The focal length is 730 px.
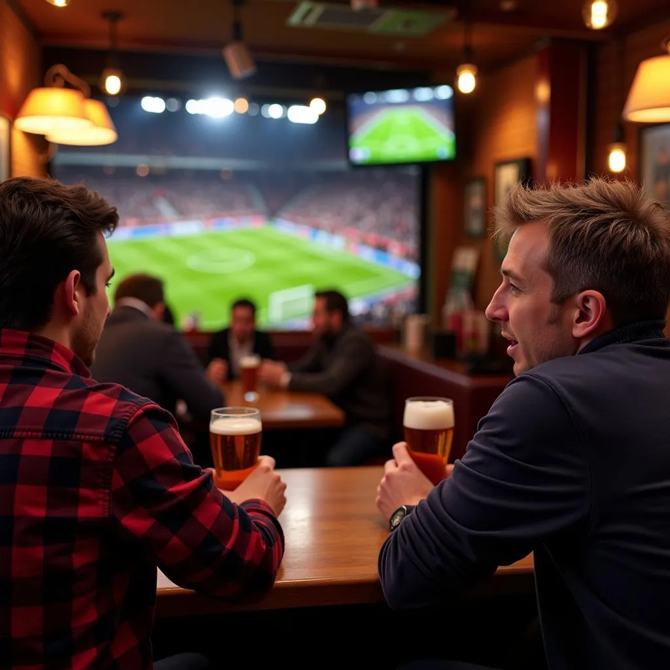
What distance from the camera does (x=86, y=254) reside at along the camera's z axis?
1.25 meters

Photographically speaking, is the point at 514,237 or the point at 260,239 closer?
the point at 514,237

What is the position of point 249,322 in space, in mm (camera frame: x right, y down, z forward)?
(-591, -88, 5047)

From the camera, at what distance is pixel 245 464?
1.65 meters

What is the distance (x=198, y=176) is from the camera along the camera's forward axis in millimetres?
6340

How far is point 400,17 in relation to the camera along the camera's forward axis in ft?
14.7

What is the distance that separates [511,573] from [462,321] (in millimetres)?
3721

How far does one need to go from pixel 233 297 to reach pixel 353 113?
6.28 feet

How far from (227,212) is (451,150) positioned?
6.82 ft

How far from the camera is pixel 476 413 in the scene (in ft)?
12.9

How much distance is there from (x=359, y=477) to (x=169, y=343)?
1325 mm

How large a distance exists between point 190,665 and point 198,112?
17.4 ft

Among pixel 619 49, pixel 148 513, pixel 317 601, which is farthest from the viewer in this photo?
pixel 619 49

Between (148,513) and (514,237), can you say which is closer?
(148,513)

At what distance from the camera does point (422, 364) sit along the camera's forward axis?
15.4 feet

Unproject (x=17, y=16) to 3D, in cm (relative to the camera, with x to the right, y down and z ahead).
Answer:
(-193, -194, 443)

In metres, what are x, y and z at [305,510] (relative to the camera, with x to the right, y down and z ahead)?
(-0.07, 0.43, 1.80)

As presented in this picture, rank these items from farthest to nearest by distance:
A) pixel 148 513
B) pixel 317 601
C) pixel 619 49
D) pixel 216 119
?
pixel 216 119 → pixel 619 49 → pixel 317 601 → pixel 148 513

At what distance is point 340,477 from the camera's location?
2.12 meters

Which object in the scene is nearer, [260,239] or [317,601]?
[317,601]

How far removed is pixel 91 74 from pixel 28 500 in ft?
16.8

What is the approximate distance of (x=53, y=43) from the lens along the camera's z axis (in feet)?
17.2

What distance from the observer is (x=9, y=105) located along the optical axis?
4250 mm
